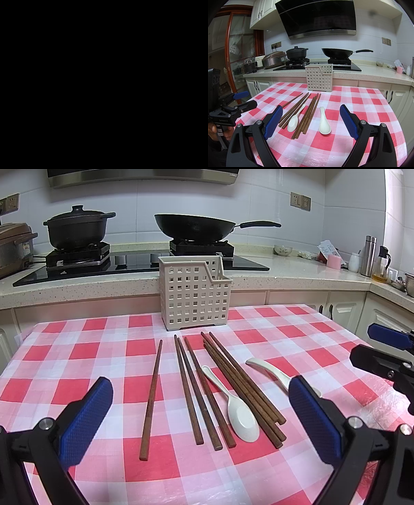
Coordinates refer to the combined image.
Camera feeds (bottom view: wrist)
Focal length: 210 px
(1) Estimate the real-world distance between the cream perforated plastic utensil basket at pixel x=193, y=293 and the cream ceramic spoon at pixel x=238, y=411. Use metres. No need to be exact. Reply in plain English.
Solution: My estimate is 0.26 m.
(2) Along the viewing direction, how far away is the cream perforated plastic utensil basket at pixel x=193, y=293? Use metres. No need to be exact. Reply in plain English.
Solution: The depth is 0.42 m.
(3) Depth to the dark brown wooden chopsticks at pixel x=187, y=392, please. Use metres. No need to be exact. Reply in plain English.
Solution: Its depth is about 0.29 m.
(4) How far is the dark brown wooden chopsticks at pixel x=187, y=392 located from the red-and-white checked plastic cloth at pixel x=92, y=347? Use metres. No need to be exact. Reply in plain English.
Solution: I get 0.22 m.
